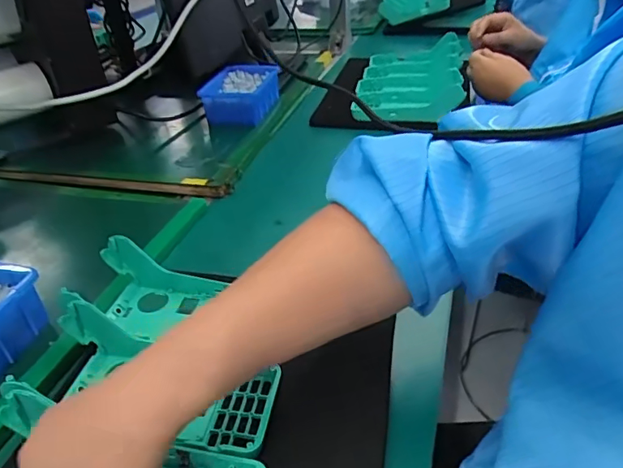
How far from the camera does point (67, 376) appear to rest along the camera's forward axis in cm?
38.5

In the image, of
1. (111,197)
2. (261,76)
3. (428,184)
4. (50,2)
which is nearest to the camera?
(428,184)

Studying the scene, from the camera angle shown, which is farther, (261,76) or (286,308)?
(261,76)

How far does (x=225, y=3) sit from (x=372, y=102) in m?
0.27

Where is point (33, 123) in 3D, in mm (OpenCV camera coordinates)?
(-425, -169, 750)

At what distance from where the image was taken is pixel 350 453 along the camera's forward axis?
0.32 meters

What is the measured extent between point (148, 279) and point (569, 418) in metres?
0.36

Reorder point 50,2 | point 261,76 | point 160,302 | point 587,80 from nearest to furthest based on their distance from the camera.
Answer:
point 587,80 < point 160,302 < point 50,2 < point 261,76

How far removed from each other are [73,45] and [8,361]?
0.56 metres

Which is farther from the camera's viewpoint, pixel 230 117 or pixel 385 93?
pixel 385 93

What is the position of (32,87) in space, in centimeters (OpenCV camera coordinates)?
(-41.2, -21.6, 72.5)

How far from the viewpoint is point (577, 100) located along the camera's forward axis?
23.3 cm

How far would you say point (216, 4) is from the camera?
724 millimetres

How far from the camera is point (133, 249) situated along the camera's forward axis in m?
0.44

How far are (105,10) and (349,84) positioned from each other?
48.7 centimetres

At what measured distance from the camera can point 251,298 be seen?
26.7cm

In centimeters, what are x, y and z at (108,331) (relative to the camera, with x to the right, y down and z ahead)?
(-15.9, 7.7, 38.5)

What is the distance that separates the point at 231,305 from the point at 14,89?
2.119 ft

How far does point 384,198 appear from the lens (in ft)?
0.92

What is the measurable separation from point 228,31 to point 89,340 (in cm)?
58.7

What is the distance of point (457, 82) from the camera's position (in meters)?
0.75

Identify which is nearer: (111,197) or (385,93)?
(111,197)

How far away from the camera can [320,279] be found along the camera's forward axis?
0.27m
